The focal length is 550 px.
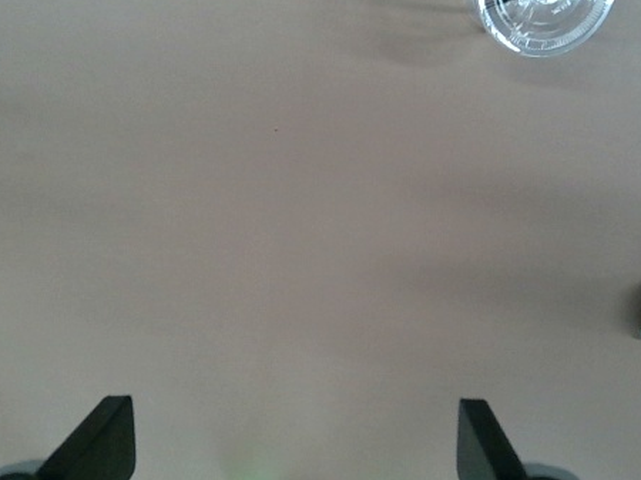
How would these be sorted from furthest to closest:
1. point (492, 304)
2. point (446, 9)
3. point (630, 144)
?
1. point (492, 304)
2. point (630, 144)
3. point (446, 9)

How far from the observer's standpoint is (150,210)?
59.2cm

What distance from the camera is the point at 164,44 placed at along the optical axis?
52.9 cm

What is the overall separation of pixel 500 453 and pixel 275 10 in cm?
48.0

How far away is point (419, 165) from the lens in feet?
1.84

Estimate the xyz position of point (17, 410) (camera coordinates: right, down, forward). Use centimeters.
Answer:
(-37.2, 21.0, 69.7)

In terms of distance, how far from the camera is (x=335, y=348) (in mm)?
643

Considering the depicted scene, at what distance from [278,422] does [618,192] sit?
469mm

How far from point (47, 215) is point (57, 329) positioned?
140 mm

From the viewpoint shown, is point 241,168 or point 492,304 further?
point 492,304

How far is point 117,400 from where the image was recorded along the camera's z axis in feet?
0.48

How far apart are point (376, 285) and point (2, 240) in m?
0.41

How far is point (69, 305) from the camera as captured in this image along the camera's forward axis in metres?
0.64

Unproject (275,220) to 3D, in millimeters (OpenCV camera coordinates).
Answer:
(-47, -22, 590)

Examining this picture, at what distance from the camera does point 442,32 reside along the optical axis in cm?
51.2

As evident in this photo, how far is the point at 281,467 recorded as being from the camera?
0.71 meters

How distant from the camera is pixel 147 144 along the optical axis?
566 mm

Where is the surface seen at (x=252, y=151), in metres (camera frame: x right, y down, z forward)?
(-0.069, -0.091, 0.563)

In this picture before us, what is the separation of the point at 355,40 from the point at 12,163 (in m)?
0.38

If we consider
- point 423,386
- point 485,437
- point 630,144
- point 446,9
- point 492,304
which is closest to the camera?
point 485,437

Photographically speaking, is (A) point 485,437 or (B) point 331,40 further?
(B) point 331,40

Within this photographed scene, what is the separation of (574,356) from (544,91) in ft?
1.01
